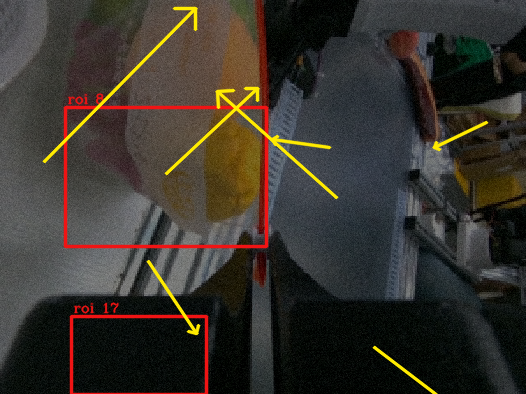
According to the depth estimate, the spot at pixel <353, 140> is 61 cm from the camera.
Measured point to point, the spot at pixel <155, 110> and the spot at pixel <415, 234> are 68 cm apart.
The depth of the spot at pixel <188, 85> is 17 cm.
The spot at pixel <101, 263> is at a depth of 29 cm.
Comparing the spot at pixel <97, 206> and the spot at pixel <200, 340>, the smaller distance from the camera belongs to the spot at pixel <200, 340>.
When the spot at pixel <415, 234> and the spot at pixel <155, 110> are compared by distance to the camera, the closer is the spot at pixel <155, 110>.
